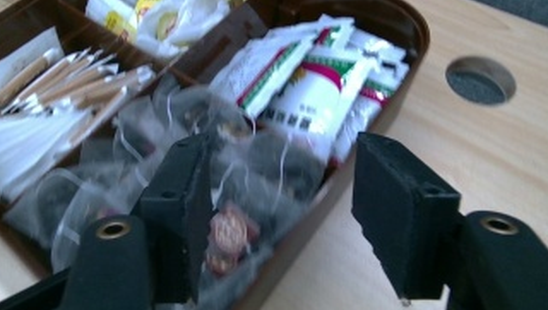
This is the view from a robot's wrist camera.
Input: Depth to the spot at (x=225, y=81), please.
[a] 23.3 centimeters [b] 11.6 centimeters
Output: a
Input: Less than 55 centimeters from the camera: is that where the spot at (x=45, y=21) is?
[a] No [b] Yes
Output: b
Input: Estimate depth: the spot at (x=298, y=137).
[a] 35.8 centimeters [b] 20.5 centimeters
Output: b
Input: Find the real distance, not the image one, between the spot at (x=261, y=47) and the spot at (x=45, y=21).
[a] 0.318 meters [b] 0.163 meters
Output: b
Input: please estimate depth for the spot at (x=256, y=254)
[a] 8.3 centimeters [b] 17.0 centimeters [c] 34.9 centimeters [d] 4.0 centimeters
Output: b
